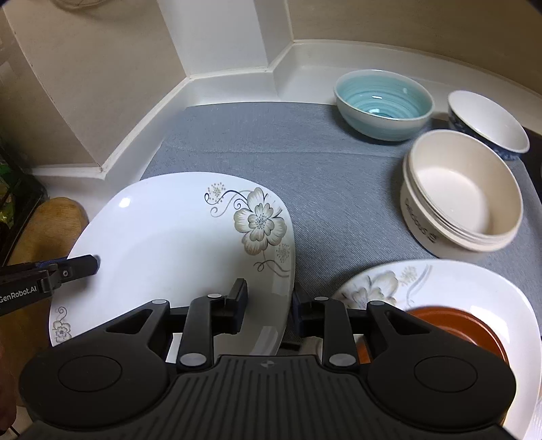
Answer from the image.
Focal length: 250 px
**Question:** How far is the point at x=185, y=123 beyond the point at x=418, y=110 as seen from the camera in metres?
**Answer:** about 0.093 m

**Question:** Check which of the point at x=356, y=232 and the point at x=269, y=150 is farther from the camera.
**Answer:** the point at x=269, y=150

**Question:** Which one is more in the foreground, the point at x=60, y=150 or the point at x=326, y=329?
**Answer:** the point at x=326, y=329

